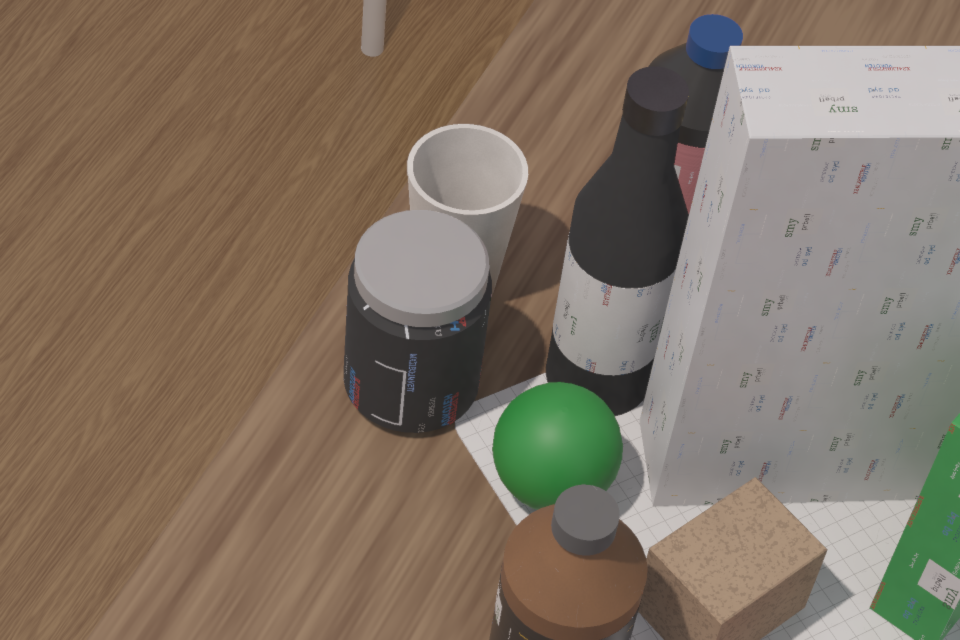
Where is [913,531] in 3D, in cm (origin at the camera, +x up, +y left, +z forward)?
(-10.5, -21.5, 105.2)

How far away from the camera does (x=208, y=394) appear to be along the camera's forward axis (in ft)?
7.58

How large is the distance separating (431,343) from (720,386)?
150 millimetres

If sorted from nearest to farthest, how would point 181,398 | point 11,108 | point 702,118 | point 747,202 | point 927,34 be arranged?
point 747,202
point 702,118
point 927,34
point 181,398
point 11,108

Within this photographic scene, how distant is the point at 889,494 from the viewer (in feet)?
3.79

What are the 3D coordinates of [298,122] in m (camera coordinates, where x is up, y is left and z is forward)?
(0.239, 0.220, 2.566)

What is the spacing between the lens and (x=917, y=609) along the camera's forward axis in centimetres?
109.0

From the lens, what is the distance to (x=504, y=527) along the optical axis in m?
1.13

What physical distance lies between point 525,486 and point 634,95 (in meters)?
0.22

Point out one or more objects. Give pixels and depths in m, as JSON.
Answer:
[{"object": "box", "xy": [731, 570], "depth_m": 1.056}, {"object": "jar", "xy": [416, 321], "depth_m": 1.084}]

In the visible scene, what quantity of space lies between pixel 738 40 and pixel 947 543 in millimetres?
308

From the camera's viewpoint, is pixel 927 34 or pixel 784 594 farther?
pixel 927 34

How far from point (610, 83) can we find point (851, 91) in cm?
41.6

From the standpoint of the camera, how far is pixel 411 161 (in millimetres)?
1155

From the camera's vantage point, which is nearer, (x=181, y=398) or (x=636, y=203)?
(x=636, y=203)

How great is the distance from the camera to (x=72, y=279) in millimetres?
2391

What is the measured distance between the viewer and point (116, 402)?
2.29 m

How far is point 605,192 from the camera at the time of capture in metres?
1.06
